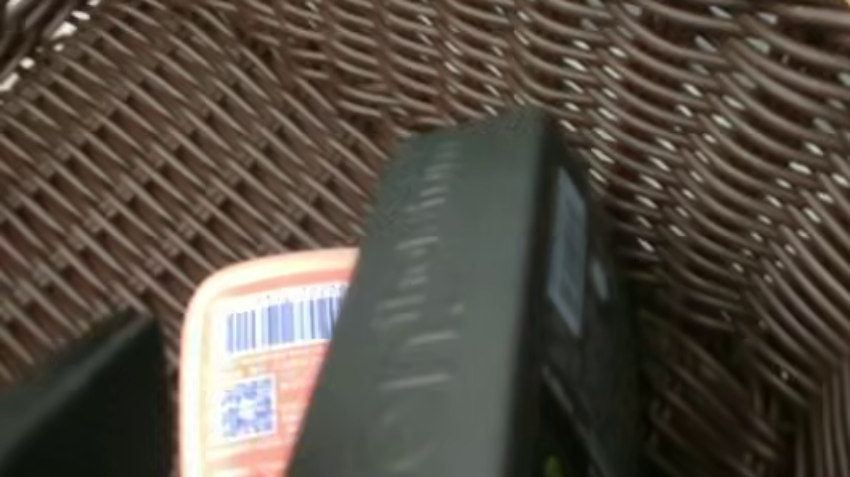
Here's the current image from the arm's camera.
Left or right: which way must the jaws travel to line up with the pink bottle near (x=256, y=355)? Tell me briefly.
Left.
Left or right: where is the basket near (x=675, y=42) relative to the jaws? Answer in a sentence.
For the basket near (x=675, y=42), it's right.
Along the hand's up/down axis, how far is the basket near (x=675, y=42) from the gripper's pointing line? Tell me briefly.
0.018 meters up in the tool frame.
